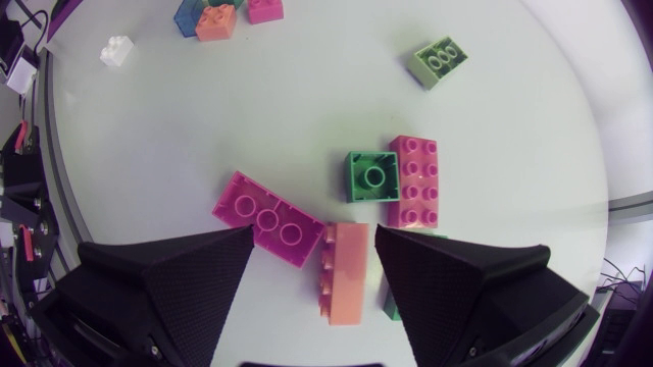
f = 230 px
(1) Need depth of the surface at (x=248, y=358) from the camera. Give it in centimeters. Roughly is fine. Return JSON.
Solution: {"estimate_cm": 13}
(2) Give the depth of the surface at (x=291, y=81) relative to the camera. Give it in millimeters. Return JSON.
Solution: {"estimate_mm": 173}
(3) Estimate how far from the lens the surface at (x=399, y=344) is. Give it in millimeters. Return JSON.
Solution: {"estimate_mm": 140}
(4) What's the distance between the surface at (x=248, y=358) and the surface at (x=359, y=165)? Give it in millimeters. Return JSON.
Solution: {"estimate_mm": 169}
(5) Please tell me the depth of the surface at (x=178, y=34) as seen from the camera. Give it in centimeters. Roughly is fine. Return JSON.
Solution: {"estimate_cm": 18}
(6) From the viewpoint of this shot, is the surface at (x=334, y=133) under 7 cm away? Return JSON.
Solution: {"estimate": false}
